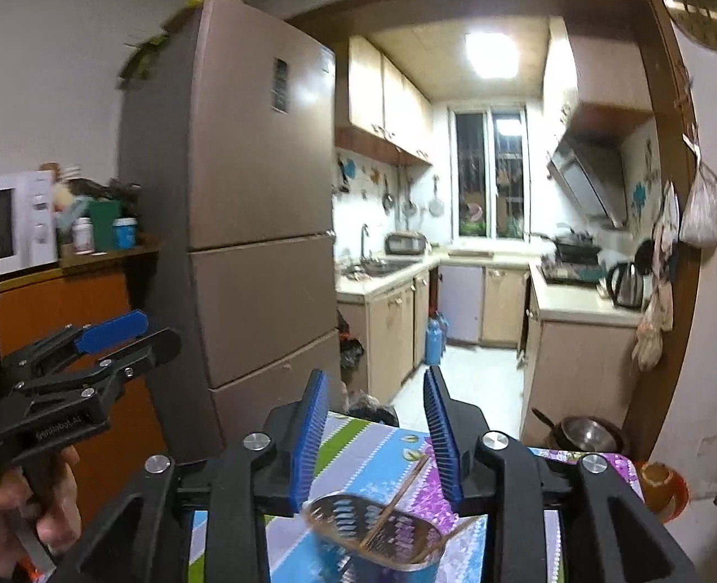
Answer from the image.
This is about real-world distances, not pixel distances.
**Question:** What's the straight distance from pixel 280,142 over to pixel 496,349?
**Answer:** 2.57 m

**Question:** Let me know the depth of pixel 515,343.
**Answer:** 2.71 m

**Question:** Compute the norm of the vector from pixel 515,343 to pixel 550,255.
**Answer:** 0.97 m

